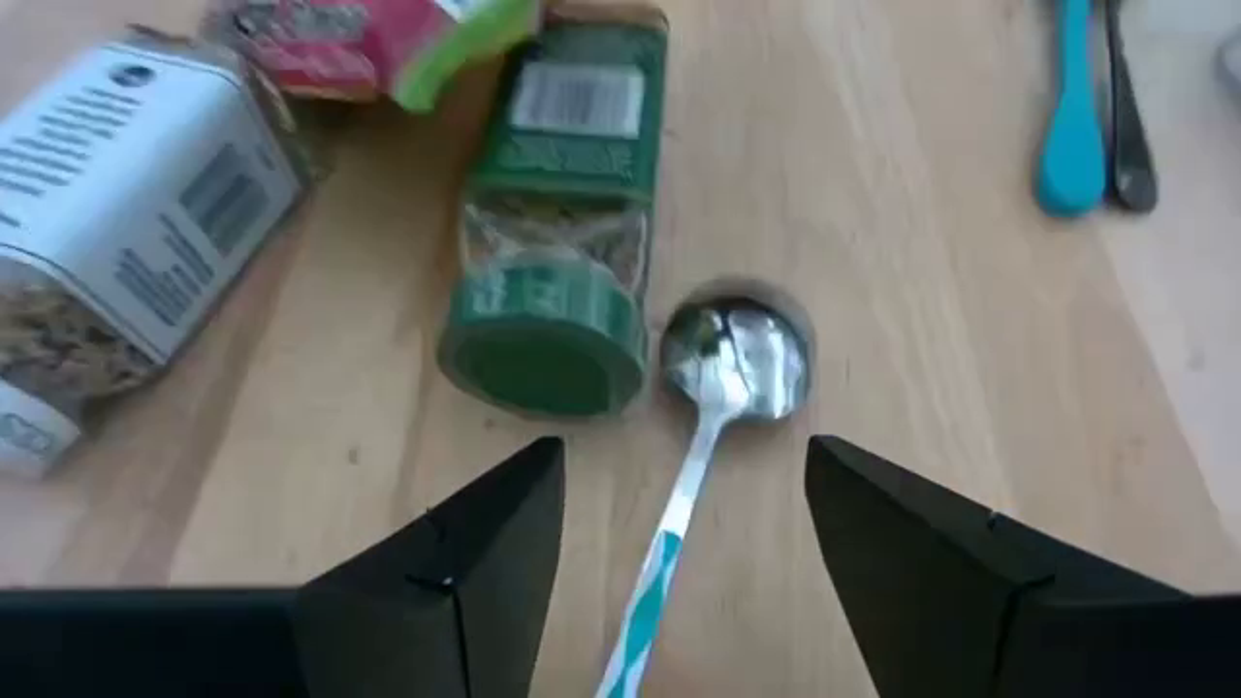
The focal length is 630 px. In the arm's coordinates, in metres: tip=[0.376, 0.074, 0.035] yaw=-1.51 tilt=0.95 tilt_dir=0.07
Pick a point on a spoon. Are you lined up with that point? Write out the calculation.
Spoon: pixel (733, 349)
Going straight down, the gripper lands at: (673, 527)
Error right in the picture: about 0.017 m
Error up in the picture: about 0.041 m
Picture right, in the arm's axes = (cos(yaw), sin(yaw)) = (cos(-1.51), sin(-1.51)) = (0.061, -0.998)
Picture up, in the arm's axes = (-sin(yaw), cos(yaw)) = (0.998, 0.061)
Move = error right * picture right + error up * picture up = 0.017 * (0.061, -0.998) + 0.041 * (0.998, 0.061) = (0.042, -0.014) m
Goal = tip + move = (0.376, 0.074) + (0.042, -0.014) = (0.418, 0.060) m
Distance to move = sqrt(0.042^2 + (-0.014)^2) = 0.044 m
Lined up (within 0.02 m)? 0.044 >= 0.02, so no
